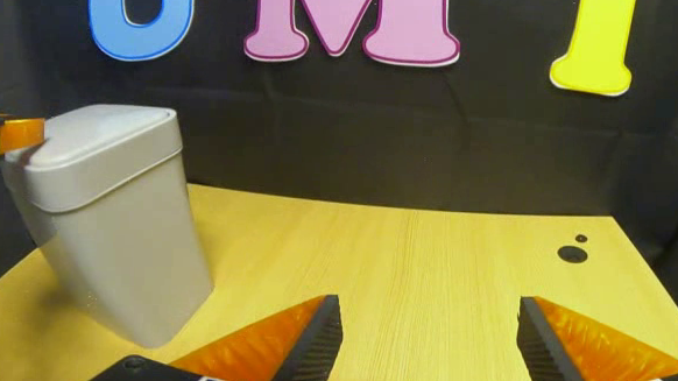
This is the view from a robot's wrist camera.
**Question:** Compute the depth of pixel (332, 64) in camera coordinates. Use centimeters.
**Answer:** 54.6

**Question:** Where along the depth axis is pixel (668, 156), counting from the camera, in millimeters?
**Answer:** 509

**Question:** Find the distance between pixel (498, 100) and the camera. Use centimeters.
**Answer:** 52.9

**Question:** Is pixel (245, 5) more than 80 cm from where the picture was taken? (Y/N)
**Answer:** N.

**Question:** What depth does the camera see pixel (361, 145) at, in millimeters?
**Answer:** 635

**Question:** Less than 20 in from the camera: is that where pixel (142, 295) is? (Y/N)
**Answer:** Y.

